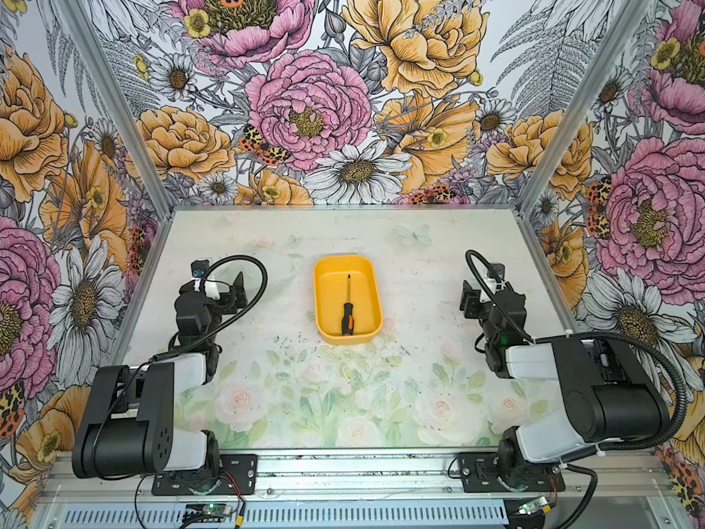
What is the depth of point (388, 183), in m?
1.213
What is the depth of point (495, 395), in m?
0.859
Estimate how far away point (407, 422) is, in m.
0.826
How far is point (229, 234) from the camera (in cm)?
116.9
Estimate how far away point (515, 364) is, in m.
0.675
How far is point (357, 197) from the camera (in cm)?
125.7
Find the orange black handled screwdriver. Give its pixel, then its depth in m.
(348, 321), 0.939 m
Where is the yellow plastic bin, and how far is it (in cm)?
(330, 277), 105.3 cm
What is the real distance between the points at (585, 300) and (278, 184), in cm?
93.3
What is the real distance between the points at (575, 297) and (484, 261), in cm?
46.0
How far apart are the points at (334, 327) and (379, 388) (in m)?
0.179
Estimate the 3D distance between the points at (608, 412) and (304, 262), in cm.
78.4
